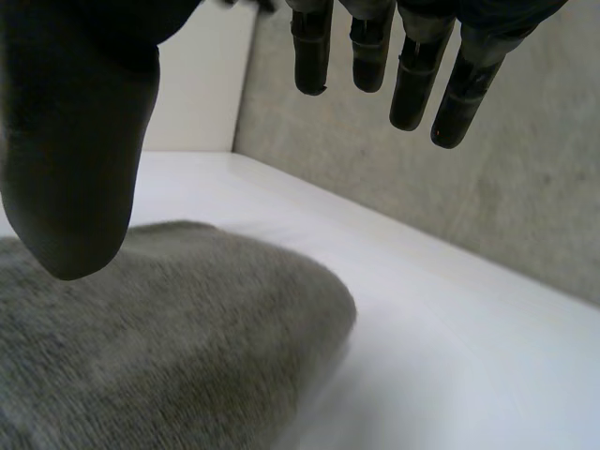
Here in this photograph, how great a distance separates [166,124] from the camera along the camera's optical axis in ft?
2.56

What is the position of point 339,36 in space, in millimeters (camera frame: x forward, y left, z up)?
(722, -85, 365)

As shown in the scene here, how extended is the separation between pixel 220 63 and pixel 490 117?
22.21 inches

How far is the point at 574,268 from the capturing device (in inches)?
21.01

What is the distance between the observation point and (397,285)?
426 mm

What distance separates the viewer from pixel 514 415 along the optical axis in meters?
0.27

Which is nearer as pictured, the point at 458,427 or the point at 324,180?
the point at 458,427

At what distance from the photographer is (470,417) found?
0.26m

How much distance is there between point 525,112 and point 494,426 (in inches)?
18.52

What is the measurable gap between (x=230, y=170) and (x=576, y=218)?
60.8 centimetres

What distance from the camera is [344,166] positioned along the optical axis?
2.475 feet

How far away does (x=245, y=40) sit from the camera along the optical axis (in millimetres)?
841

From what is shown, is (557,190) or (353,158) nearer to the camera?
(557,190)

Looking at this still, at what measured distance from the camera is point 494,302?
0.45 metres

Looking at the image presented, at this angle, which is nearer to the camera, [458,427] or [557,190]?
[458,427]

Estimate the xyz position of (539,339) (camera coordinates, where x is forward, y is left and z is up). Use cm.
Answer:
(38.6, -25.6, -12.5)

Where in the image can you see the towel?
(160,348)

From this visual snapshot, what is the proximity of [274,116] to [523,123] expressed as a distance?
505mm
